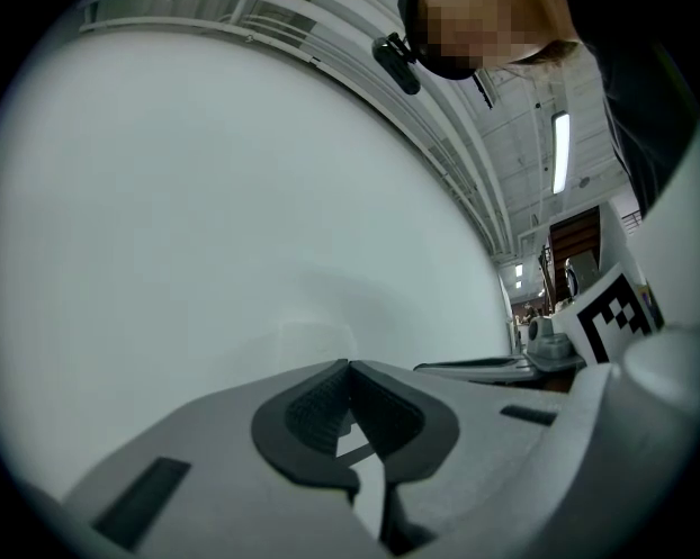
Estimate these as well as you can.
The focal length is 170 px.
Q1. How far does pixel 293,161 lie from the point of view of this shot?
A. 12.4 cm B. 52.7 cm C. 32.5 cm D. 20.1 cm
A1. C

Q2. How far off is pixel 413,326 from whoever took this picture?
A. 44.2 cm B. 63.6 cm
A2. A

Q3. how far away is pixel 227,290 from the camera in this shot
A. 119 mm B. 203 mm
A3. B

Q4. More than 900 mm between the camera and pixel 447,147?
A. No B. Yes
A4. B

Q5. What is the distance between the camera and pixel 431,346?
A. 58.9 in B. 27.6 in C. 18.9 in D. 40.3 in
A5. C

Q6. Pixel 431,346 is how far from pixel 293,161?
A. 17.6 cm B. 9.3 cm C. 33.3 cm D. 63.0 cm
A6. D

